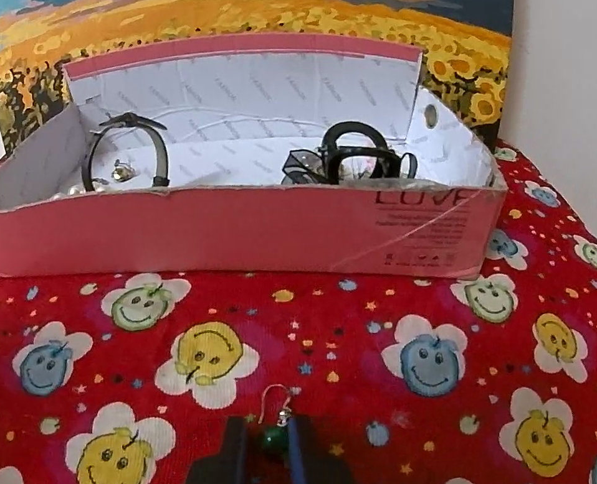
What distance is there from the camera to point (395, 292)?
0.554 feet

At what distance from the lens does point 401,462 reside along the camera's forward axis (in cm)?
10.9

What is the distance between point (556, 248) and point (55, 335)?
28.8 cm

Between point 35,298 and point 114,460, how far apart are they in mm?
105

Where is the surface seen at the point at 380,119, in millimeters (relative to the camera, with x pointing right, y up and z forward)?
(66, 100, 293)

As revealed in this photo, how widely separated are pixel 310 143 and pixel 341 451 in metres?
0.234

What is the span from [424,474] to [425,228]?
9.9 centimetres

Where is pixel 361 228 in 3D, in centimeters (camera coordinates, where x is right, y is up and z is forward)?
(2.6, 0.6, 15.8)

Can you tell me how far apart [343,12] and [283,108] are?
0.100 metres

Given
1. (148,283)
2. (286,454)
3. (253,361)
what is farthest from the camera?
(148,283)

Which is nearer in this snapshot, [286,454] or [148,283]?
[286,454]

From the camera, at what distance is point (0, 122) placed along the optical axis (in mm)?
302

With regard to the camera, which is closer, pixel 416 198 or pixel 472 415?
pixel 472 415

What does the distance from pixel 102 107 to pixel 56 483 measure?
0.925 ft

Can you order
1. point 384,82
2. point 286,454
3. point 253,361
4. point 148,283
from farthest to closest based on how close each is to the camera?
1. point 384,82
2. point 148,283
3. point 253,361
4. point 286,454

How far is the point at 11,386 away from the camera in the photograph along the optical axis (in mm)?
122

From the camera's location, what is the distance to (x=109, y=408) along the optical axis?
4.66 inches

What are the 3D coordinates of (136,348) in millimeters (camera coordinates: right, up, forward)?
(-66, -41, 141)

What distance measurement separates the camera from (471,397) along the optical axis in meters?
0.129

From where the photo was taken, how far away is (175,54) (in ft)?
0.836

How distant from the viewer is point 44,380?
0.126 meters

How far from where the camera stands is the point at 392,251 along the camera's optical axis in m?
0.168
